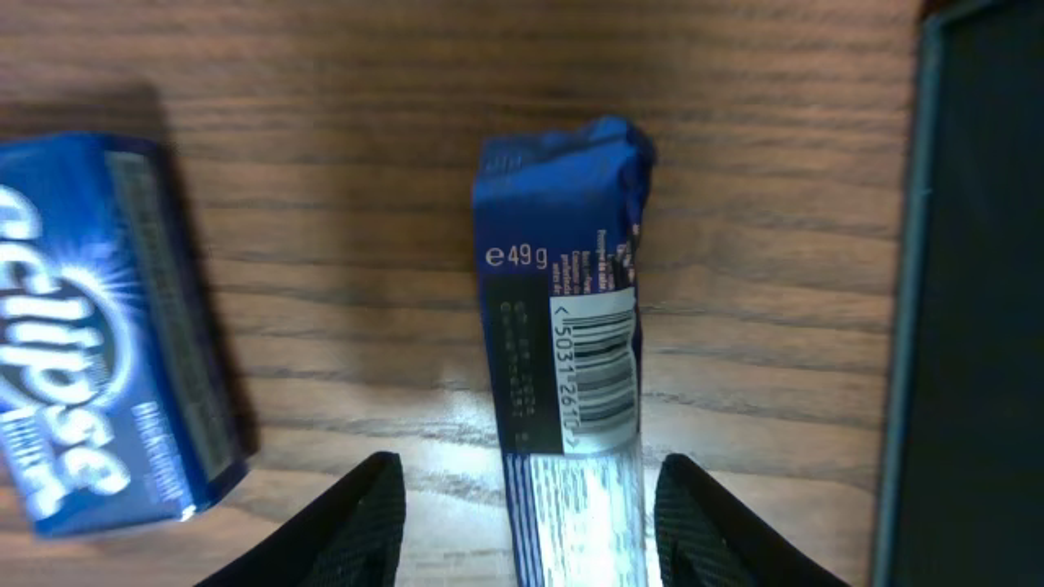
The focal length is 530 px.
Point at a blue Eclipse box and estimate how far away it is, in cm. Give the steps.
Location: (98, 400)
Opposite edges: (74, 133), (137, 526)
Apparent size = √((137 - 74)² + (526 - 133)²) = 398 px
Physical size ≈ 7.7 cm
Depth = focal length · physical size / apparent size = 530 · 7.7 / 398 = 10.3 cm
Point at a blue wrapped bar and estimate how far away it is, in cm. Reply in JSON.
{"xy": [561, 326], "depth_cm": 9.4}
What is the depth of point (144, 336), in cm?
10.0
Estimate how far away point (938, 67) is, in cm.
11.1
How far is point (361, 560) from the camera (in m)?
0.076
